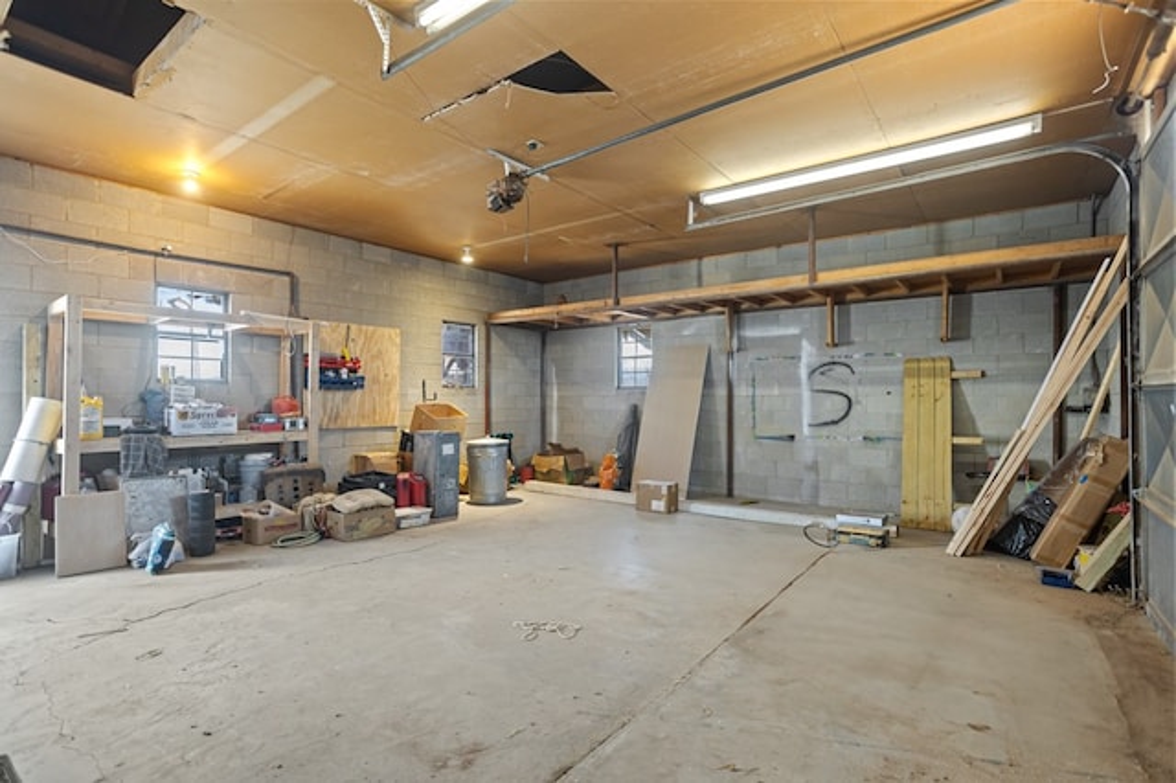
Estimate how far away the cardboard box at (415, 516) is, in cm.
569.1
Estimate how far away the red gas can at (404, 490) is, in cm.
610.9
